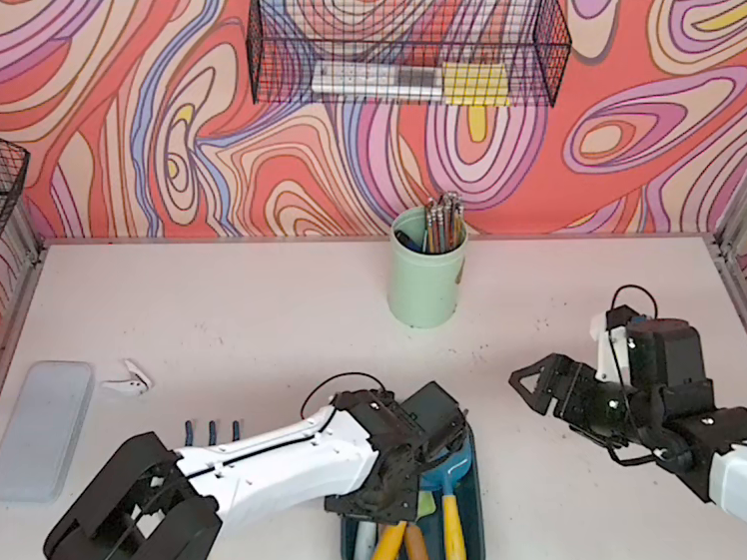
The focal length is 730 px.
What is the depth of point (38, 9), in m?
0.960
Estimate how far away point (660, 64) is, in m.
1.042
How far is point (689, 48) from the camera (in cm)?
101.8
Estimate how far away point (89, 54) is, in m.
1.010
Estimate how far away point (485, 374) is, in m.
1.077
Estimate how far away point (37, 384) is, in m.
1.029
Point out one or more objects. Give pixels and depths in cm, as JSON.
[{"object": "black wire back basket", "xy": [399, 20], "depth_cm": 99.0}, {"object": "pens in cup", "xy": [442, 225], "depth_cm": 102.5}, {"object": "mint green pen cup", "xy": [427, 245], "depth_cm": 106.3}, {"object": "clear box in basket", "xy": [406, 80], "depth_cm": 83.5}, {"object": "yellow item in basket", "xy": [482, 83], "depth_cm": 93.6}]
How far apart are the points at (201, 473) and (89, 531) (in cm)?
8.8
